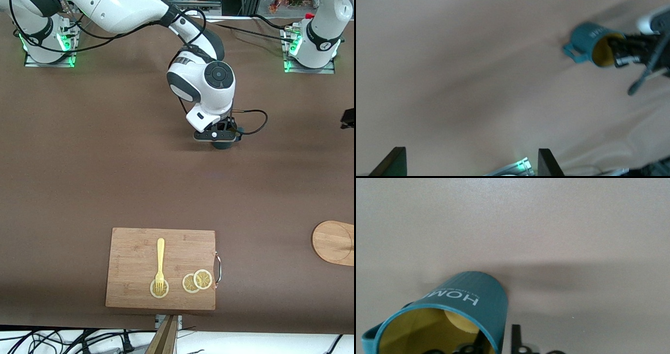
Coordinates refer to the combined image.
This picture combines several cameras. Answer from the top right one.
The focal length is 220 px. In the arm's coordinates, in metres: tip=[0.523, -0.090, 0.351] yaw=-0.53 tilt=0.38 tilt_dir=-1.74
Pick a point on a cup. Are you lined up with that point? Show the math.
Cup: pixel (593, 42)
Spot straight below the gripper: (458, 28)
Error right in the image ≈ 0.264 m
Error up in the image ≈ -0.023 m
Image right, in the arm's axes = (cos(yaw), sin(yaw)) = (cos(-0.53), sin(-0.53)) = (0.863, -0.506)
Image up, in the arm's axes = (-sin(yaw), cos(yaw)) = (0.506, 0.863)
Move = error right × image right + error up × image up = 0.264 × (0.863, -0.506) + (-0.023) × (0.506, 0.863) = (0.216, -0.153) m
Target = tip + move = (0.523, -0.090) + (0.216, -0.153) = (0.739, -0.243) m
Distance to move = √(0.216² + (-0.153)²) = 0.265 m
Lined up (within 0.02 m)? 0.265 ≥ 0.02, so no
